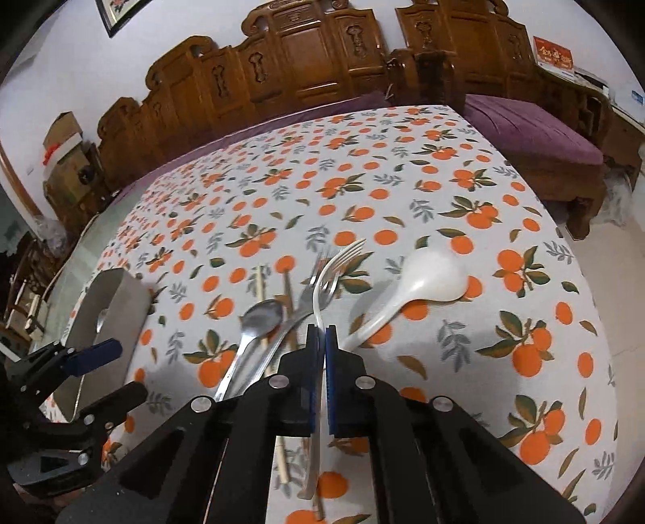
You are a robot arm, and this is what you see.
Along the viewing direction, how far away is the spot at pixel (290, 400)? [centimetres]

The spot at pixel (290, 400) lies at roughly 7.4 cm from the camera.

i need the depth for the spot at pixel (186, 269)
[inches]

The estimated depth of the spot at pixel (186, 269) from the camera is 11.1 in.

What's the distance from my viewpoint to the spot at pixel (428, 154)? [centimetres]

The camera is separated from the spot at pixel (428, 154) by 29.6 cm.

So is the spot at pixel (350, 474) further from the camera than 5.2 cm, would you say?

Yes

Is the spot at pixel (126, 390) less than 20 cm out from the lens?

Yes

